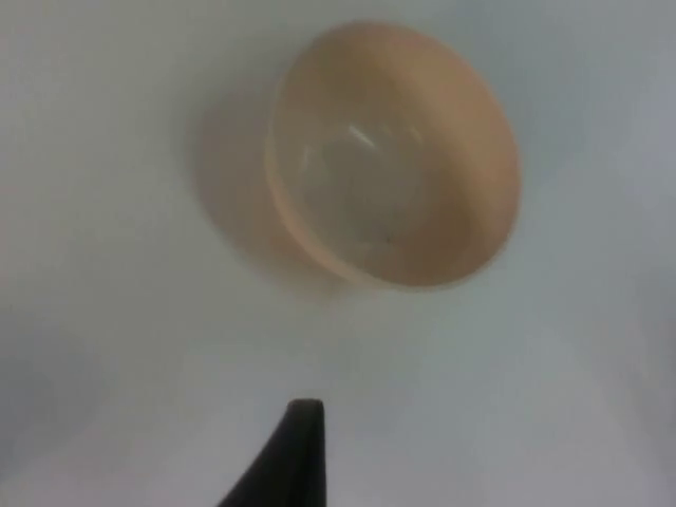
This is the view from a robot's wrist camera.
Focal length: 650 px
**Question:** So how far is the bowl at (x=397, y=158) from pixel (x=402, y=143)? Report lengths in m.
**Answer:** 0.011 metres

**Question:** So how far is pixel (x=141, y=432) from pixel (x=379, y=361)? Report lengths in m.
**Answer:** 0.135 metres

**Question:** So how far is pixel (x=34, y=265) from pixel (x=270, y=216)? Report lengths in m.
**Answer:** 0.124 metres

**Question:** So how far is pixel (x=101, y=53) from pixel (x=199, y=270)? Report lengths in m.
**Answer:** 0.130 metres

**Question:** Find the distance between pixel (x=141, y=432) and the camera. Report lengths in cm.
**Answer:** 31.4 centimetres

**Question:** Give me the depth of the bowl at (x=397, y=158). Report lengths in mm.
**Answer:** 408 millimetres

